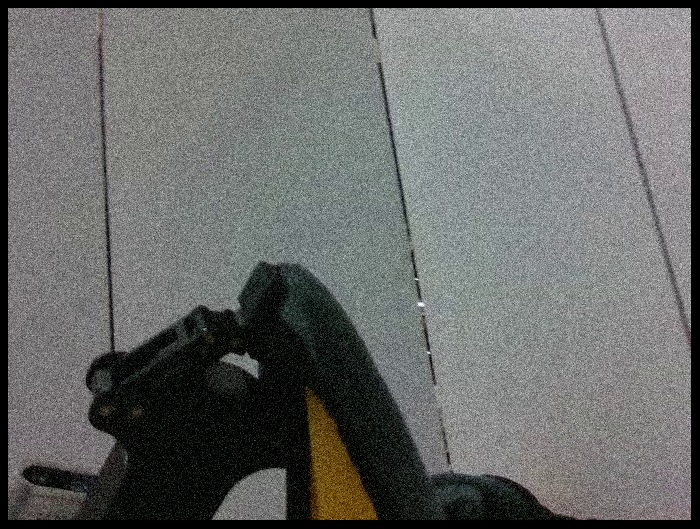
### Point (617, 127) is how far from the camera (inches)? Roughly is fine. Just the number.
23

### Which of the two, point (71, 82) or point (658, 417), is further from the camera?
point (71, 82)

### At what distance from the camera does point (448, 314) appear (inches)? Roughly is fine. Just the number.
32

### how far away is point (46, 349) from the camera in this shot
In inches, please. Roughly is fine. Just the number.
29

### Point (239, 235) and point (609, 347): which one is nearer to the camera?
point (609, 347)

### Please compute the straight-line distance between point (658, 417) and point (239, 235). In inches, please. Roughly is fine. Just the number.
21

